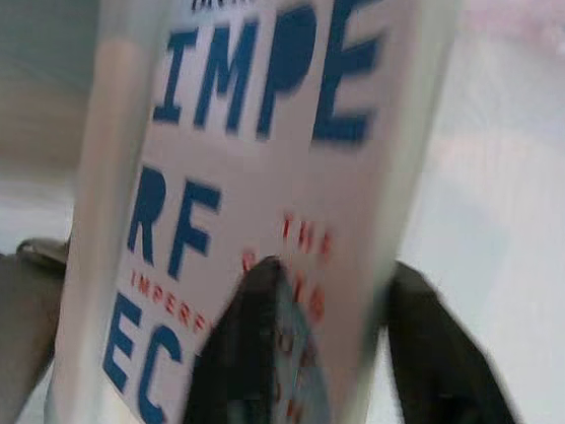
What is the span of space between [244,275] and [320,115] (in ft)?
0.141

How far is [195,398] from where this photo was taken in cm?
6.6

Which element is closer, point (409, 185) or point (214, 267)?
point (409, 185)

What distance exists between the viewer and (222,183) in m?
0.127

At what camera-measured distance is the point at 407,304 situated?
0.081m

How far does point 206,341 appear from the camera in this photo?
2.99 inches

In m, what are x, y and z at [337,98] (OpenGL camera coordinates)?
(0.013, 0.027, -0.098)

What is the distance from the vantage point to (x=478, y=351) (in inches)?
2.85

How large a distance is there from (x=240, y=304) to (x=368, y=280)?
29 millimetres

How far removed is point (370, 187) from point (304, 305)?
32 mm

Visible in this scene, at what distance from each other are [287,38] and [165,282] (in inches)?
3.41

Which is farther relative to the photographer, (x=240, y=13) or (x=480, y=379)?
(x=240, y=13)

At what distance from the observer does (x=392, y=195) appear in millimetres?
88

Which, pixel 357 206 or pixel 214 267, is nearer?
pixel 357 206

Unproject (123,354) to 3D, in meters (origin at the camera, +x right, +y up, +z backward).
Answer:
(-0.060, -0.054, -0.155)

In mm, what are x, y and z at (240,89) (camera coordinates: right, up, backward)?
(-12, 36, -123)

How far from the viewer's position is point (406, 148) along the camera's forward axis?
3.45 inches

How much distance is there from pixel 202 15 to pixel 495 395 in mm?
134

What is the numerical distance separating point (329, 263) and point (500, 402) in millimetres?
43

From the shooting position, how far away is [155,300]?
0.143 m

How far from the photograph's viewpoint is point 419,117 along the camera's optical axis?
0.288 feet
